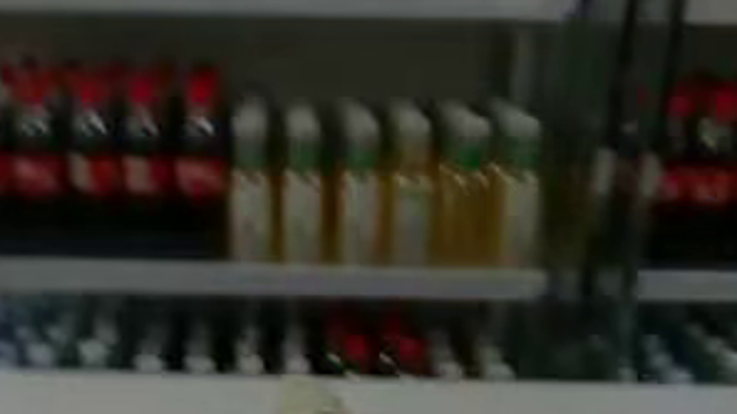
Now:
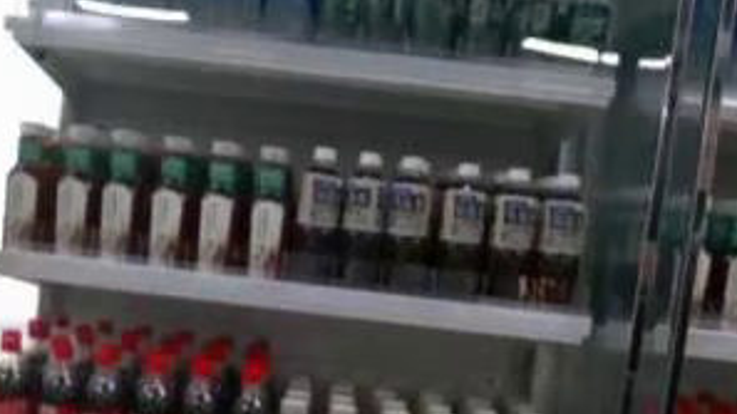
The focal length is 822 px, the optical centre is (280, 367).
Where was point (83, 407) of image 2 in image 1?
[14, 154]
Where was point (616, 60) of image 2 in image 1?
out of view
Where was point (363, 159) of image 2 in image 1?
out of view
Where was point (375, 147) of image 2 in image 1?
out of view
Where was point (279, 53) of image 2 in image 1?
out of view
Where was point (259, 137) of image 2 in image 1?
out of view
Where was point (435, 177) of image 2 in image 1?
out of view
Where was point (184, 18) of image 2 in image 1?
out of view
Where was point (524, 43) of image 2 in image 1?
out of view
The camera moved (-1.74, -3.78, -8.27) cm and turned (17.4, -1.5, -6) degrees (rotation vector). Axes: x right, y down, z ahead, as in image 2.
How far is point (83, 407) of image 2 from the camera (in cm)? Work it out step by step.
In image 1: (14, 154)
Lens distortion: small
Without the rotation = (14, 154) rotated by (-17.4, 1.5, 6) degrees = (56, 384)
Disparity in x = 56 − 83 = -27 px
Pixels from centre = 56 − 280 = -224 px
Depth = (focal length × move right − pixels from centre × move ahead) / disparity = (822 × (-1.74) − (-224) × (-8.27)) / (-27) = (-1430.28 − 1852.48) / (-27) = -3282.76 / (-27) = 121.6 cm
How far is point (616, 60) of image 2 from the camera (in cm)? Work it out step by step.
In image 1: out of view, so can't triangulate
Depth by eye ≈ 115.2 cm
